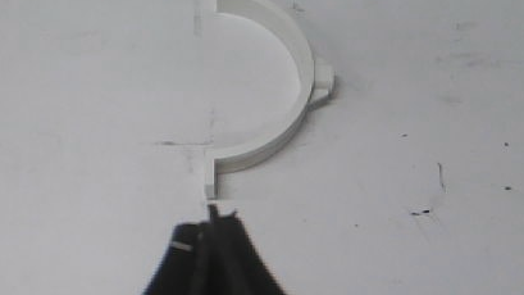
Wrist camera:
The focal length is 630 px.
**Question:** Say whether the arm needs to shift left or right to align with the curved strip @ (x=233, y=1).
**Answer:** It's right for the curved strip @ (x=233, y=1).

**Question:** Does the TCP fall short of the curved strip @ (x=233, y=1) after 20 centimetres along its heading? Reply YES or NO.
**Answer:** YES.

